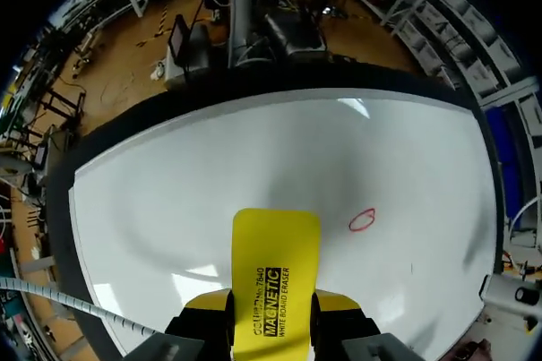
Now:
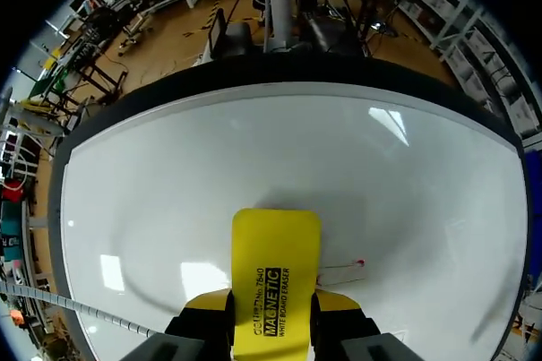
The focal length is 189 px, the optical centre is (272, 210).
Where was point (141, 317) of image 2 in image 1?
hidden
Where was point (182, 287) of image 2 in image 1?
hidden
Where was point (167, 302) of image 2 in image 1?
hidden
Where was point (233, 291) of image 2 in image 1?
on the gripper
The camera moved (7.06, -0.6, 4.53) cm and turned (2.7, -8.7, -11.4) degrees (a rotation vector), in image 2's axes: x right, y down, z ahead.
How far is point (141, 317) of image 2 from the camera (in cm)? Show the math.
Match in image 1: hidden, so can't triangulate
Estimated depth ≈ 13.4 cm
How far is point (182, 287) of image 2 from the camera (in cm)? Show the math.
Match in image 1: hidden, so can't triangulate
Estimated depth ≈ 13.2 cm
